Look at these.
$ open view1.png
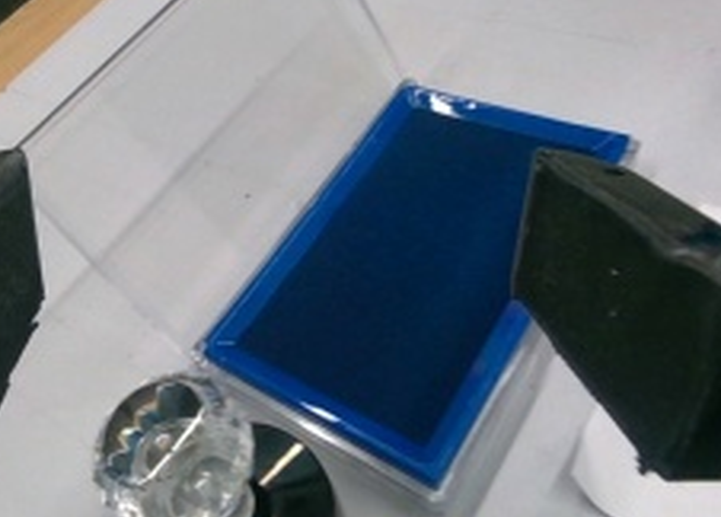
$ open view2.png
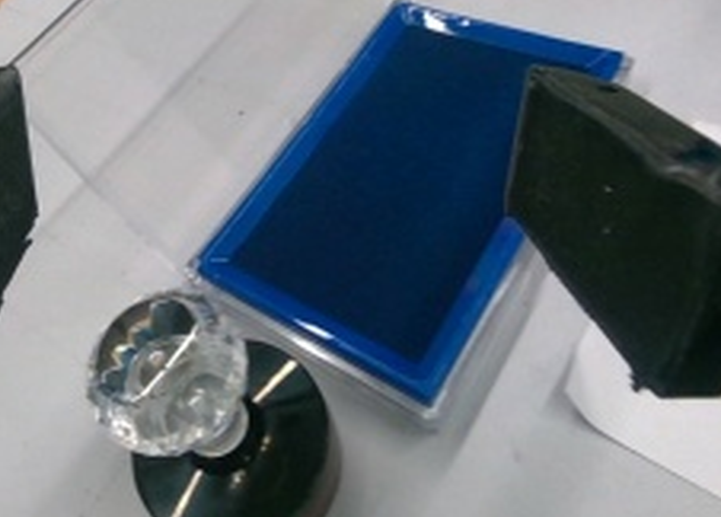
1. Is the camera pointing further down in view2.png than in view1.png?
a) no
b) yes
b
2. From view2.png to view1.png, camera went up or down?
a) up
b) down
a
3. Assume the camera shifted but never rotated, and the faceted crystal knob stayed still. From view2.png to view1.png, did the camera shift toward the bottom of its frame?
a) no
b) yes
a
